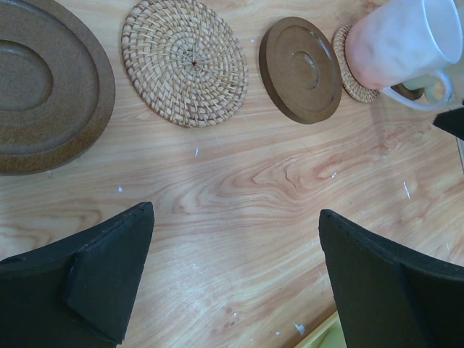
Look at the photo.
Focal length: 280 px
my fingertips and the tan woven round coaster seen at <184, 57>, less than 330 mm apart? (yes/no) Yes
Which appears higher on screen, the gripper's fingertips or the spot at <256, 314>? The gripper's fingertips
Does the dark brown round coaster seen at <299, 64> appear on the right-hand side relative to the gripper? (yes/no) Yes
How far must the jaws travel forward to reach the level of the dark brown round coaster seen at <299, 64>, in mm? 193 mm
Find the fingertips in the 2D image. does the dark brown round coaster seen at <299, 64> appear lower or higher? Higher
